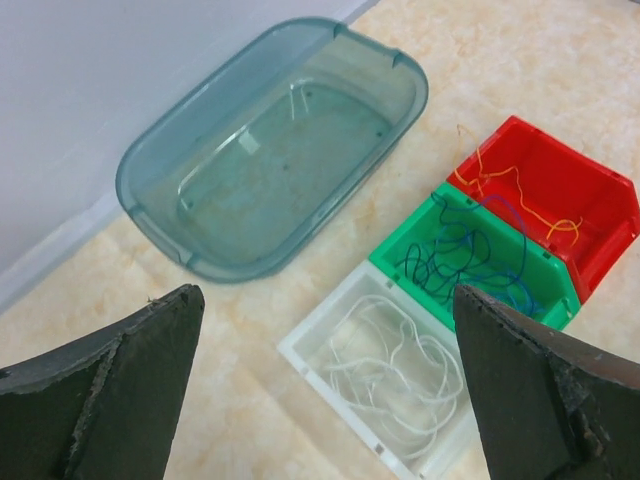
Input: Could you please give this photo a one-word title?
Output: Sorting
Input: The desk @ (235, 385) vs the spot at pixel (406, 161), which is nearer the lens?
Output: desk @ (235, 385)
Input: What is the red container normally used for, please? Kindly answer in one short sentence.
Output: It is normally used for holding and organising small items.
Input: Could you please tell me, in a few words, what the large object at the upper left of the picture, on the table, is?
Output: An empty translucent plastic bin
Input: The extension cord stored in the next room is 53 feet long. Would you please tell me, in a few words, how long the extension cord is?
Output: 53 feet
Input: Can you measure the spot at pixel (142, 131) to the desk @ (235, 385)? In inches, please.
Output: 13.8
